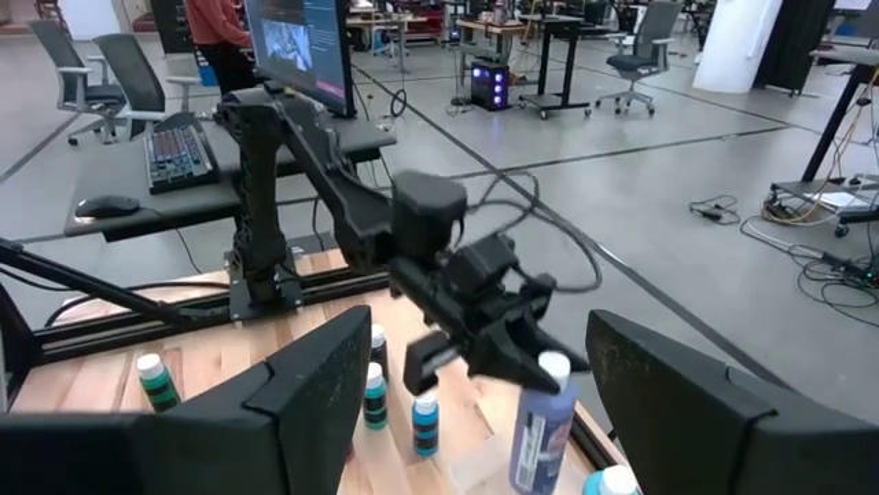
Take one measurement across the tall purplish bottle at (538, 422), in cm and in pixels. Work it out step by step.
Real size ≈ 4.9 cm
Endpoints: (517, 418), (569, 429)
Size in pixels = √((569 - 517)² + (429 - 418)²) = 53 px
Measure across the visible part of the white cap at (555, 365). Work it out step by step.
Real size ≈ 2.9 cm
Endpoints: (544, 352), (567, 377)
Size in pixels = √((567 - 544)² + (377 - 352)²) = 34 px
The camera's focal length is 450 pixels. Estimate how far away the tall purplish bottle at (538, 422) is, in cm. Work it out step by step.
Depth = focal length · real size / size in pixels = 450 · 4.9 / 53 = 41.6 cm
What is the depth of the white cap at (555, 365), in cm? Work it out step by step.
Depth = focal length · real size / size in pixels = 450 · 2.9 / 34 = 38.4 cm
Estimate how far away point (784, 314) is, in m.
2.21
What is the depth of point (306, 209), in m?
2.90
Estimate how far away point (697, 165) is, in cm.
383.7
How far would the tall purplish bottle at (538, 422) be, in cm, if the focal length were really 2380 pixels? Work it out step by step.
Depth = focal length · real size / size in pixels = 2380 · 4.9 / 53 = 220.0 cm
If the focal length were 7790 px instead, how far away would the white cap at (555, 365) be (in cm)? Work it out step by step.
Depth = focal length · real size / size in pixels = 7790 · 2.9 / 34 = 664.4 cm
